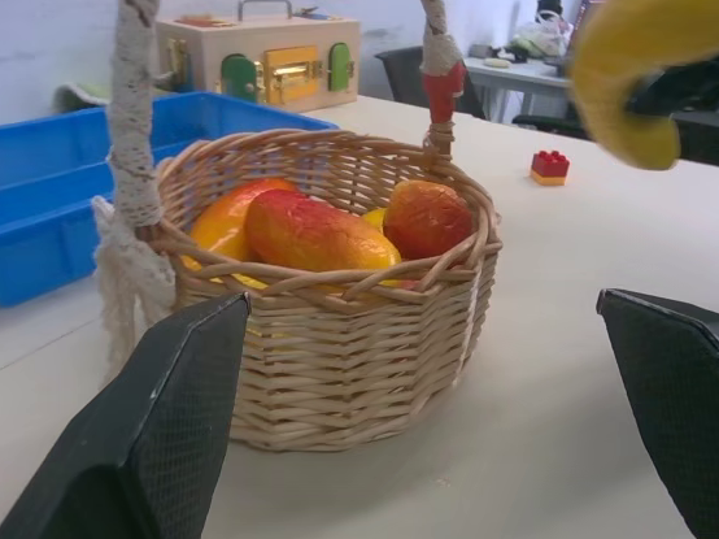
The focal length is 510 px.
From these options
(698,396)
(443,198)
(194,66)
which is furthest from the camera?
(194,66)

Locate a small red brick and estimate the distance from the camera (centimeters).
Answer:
(549, 166), 59.5 centimeters

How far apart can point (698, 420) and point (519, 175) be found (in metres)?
0.589

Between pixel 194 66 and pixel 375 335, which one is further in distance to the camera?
pixel 194 66

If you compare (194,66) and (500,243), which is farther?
(194,66)

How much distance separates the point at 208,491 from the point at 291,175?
30.3 centimetres

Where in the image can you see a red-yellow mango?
(319,231)

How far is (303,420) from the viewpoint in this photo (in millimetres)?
235

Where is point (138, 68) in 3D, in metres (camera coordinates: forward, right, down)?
(0.162, -0.070, -0.064)

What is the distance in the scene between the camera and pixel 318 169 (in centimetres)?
36.6

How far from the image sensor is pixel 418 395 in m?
0.246

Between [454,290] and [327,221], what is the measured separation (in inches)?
3.09

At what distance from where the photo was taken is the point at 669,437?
0.078 metres

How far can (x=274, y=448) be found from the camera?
24.8 cm

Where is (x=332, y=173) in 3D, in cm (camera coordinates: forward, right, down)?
(36.9, -1.9, -6.9)

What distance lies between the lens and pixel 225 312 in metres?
0.089

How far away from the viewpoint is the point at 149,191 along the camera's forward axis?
0.626 ft

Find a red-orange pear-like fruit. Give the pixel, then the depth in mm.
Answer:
(426, 218), 284 mm

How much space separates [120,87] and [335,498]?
0.187m

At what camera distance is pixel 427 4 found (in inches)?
10.12
